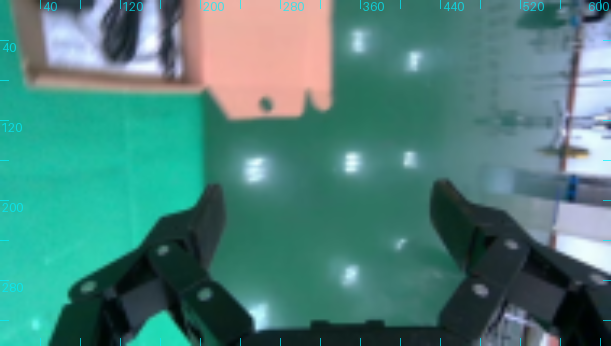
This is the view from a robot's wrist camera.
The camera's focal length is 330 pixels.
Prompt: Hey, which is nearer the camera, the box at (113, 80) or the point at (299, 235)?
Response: The closer one is the box at (113, 80).

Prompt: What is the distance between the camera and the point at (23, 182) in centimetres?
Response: The point at (23, 182) sits about 33.7cm away.

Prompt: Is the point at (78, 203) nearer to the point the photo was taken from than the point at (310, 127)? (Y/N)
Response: Y.

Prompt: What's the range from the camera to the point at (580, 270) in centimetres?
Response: 9.2cm from the camera.

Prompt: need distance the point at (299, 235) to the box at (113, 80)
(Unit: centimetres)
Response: The distance is about 38.4cm.

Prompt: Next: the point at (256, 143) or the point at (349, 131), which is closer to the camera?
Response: The point at (256, 143) is nearer.

